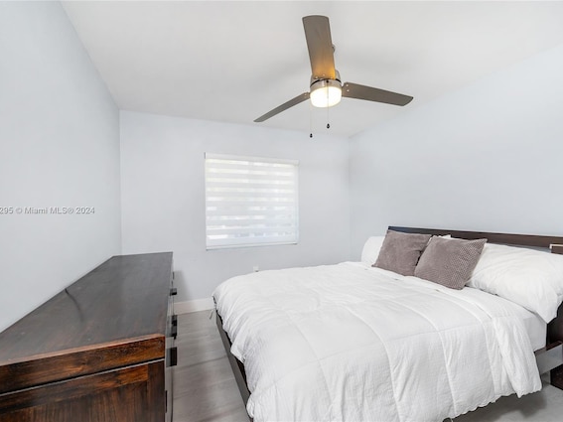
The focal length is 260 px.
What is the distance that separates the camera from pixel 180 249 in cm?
334

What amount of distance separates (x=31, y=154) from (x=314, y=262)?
11.5 feet

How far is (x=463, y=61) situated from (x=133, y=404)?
118 inches

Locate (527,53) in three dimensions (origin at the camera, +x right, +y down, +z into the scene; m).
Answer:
(1.96, -1.25, 2.01)

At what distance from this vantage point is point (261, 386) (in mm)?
1126

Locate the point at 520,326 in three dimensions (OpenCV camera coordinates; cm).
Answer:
(145, 70, 153)

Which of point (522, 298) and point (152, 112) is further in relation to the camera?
point (152, 112)

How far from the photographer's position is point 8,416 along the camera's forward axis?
2.28 feet

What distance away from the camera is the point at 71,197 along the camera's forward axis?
1633 mm

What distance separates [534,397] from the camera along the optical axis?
174 centimetres

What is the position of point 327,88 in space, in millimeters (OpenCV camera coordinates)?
(301, -800, 1679)

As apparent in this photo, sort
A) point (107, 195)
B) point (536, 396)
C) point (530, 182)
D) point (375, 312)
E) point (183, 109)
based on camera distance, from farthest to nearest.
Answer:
1. point (183, 109)
2. point (107, 195)
3. point (530, 182)
4. point (536, 396)
5. point (375, 312)

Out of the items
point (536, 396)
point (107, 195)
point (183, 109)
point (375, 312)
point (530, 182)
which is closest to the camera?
point (375, 312)

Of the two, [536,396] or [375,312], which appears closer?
[375,312]

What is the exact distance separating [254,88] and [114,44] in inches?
46.3

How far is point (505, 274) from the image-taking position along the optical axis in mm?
1780

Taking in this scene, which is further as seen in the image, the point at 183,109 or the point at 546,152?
the point at 183,109

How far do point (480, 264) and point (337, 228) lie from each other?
7.70 ft

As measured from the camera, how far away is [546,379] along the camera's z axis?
6.28ft

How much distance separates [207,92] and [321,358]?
8.55 feet

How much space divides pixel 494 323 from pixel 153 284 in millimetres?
2034

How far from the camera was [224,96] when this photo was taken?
9.06ft

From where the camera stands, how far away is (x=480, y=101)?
2.43m
